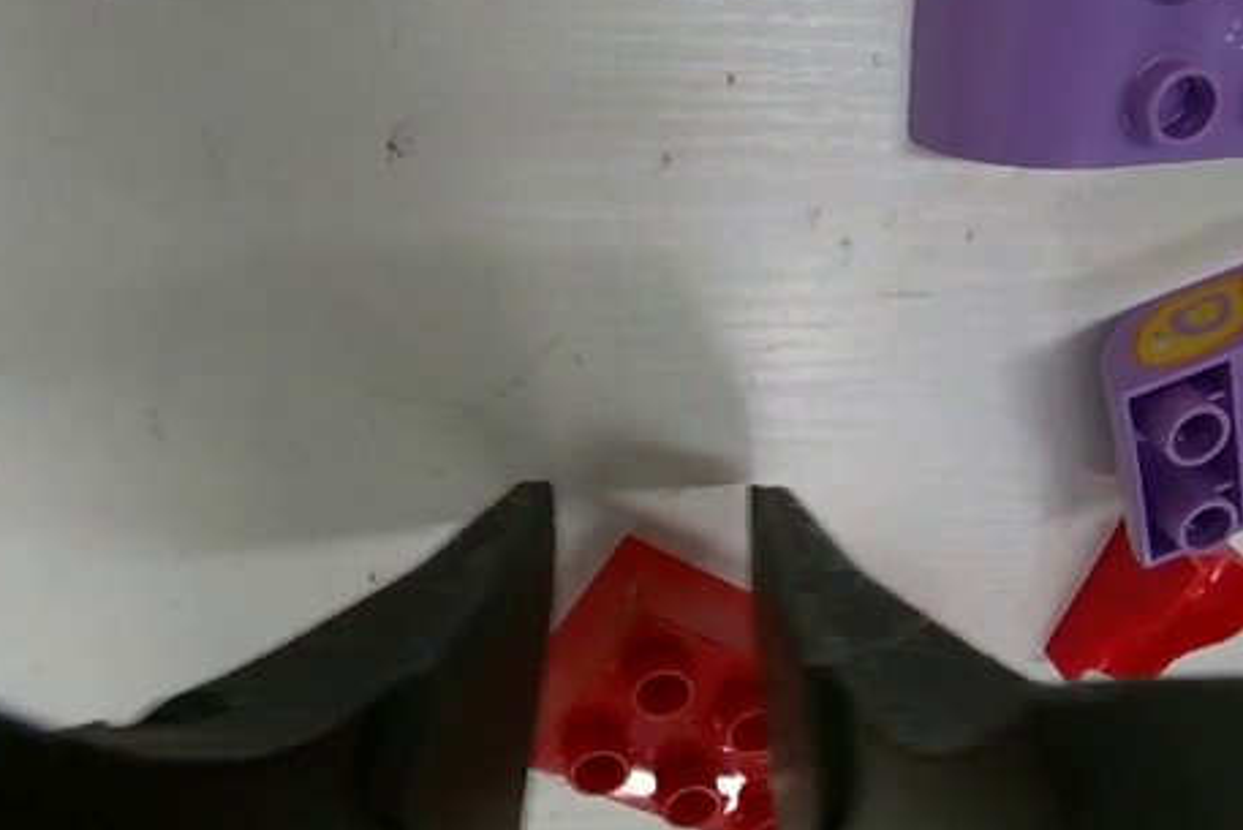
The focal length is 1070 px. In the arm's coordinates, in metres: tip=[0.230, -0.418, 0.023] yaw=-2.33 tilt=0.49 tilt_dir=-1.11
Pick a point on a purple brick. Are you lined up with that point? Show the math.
Purple brick: pixel (1105, 20)
Spot straight below the gripper: (638, 480)
Offset right in the picture ≈ 0.051 m
Offset up in the picture ≈ 0.064 m
Picture right, in the arm's axes = (cos(yaw), sin(yaw)) = (cos(-2.33), sin(-2.33)) = (-0.688, -0.725)
Picture up, in the arm's axes = (-sin(yaw), cos(yaw)) = (0.725, -0.688)
Move = offset right * picture right + offset up * picture up = 0.051 * (-0.688, -0.725) + 0.064 * (0.725, -0.688) = (0.011, -0.081) m
Target = tip + move = (0.230, -0.418) + (0.011, -0.081) = (0.241, -0.499) m
Distance to move = sqrt(0.011^2 + (-0.081)^2) = 0.082 m
Lined up (within 0.02 m)? 0.082 >= 0.02, so no
